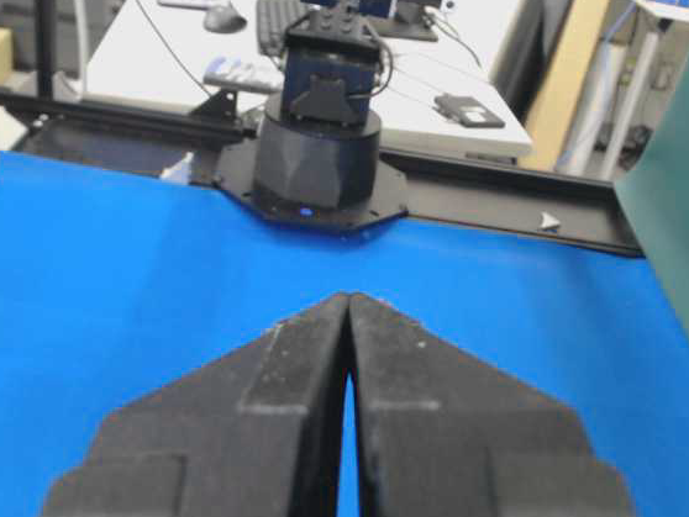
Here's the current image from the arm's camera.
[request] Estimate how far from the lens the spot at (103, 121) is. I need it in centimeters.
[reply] 88.6 cm
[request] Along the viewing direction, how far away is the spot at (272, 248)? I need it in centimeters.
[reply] 72.9 cm
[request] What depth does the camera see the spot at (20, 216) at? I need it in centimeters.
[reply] 69.2 cm
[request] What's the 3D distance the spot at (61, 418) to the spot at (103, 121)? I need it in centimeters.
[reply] 46.1 cm
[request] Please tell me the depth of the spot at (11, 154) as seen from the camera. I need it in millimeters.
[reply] 777 mm
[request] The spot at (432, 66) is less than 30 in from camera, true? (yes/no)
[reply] no
